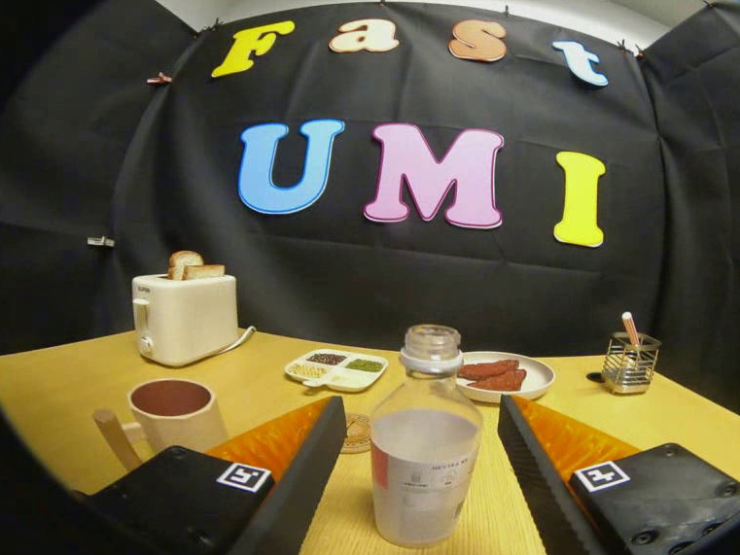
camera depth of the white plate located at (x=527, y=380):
18.3 inches
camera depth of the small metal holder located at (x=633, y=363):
13.6 inches
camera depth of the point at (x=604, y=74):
25.0 inches
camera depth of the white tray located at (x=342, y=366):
20.0 inches
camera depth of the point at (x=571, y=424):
3.8 inches
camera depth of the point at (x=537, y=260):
27.7 inches
